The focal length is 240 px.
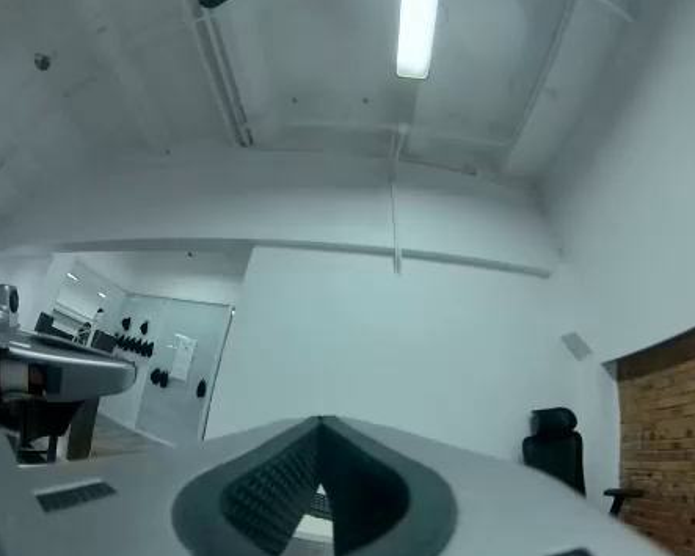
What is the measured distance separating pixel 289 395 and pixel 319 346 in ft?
1.03

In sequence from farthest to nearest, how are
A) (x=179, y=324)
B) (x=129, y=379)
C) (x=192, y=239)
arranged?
(x=179, y=324) → (x=192, y=239) → (x=129, y=379)

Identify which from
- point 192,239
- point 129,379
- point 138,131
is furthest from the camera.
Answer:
point 138,131

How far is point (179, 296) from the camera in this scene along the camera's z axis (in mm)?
2819

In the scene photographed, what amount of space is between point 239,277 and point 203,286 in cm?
54.1

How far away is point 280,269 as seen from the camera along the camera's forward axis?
1.52m

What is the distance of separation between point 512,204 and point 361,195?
1355 millimetres

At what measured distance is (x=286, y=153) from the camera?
2.07 meters

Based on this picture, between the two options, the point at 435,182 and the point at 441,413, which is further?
the point at 435,182

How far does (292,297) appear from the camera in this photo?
55.98 inches

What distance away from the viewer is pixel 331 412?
1118 millimetres

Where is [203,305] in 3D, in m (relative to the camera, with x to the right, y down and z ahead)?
(-2.011, 0.364, 2.933)

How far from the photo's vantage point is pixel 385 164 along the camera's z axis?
6.661 feet

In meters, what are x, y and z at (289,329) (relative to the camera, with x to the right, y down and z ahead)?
(-0.336, 0.296, 1.323)

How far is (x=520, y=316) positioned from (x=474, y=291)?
0.38 m

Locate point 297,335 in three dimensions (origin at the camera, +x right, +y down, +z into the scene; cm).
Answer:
(-28.7, 32.9, 130.9)

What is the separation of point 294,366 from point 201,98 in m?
2.45

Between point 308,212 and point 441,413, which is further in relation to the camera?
point 308,212

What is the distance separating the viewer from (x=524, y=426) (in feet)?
3.56

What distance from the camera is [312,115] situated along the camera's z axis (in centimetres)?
186.8

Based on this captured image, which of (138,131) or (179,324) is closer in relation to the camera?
(138,131)

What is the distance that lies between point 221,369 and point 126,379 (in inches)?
49.64

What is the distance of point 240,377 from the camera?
3.813 feet
